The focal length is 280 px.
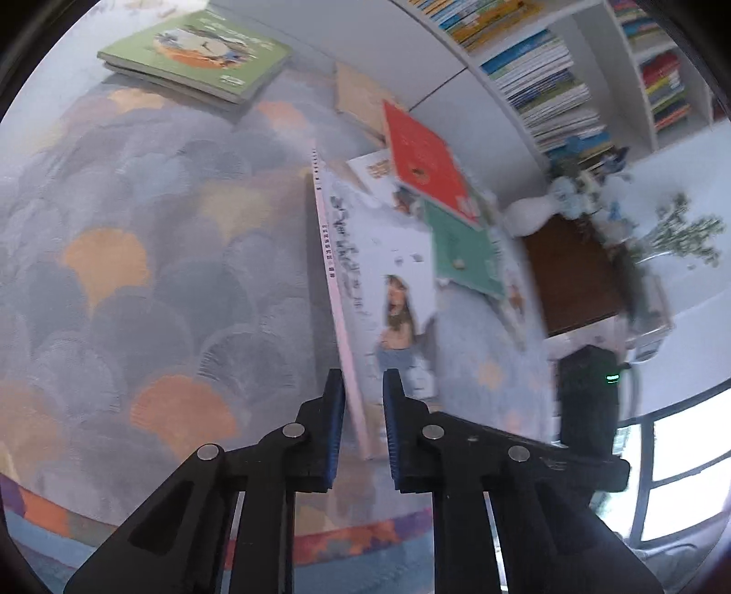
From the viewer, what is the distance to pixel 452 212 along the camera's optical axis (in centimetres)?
32.4

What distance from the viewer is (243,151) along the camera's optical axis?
0.166 metres

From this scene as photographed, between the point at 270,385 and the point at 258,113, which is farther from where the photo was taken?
the point at 258,113

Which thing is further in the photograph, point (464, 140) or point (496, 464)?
point (464, 140)

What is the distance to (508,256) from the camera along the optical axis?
472 millimetres

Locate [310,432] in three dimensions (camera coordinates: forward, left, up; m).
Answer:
(0.078, 0.015, -0.038)

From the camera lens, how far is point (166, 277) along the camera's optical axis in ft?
0.371

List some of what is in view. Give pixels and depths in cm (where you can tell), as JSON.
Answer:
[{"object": "patterned carpet", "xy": [137, 229], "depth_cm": 10.6}, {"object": "white bookshelf", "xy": [596, 57]}, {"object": "brown wooden table", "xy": [571, 274], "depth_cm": 59.0}, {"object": "white vase", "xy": [530, 215], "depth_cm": 57.5}, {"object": "red book", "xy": [425, 156], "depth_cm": 34.6}, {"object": "green picture book", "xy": [197, 50]}]

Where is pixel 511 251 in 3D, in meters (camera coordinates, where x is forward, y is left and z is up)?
(0.503, -0.299, 0.108)

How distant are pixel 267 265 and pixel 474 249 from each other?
10.55 inches

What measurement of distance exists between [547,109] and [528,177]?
0.200m

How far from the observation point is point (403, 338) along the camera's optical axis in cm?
21.0

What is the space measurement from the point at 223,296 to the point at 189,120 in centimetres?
13.6

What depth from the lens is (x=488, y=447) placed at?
0.067 meters

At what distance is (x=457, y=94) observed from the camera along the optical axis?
1.410 feet

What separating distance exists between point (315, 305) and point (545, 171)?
0.724 metres

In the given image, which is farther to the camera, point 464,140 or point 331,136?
point 464,140

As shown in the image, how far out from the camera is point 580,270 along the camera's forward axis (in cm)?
57.0
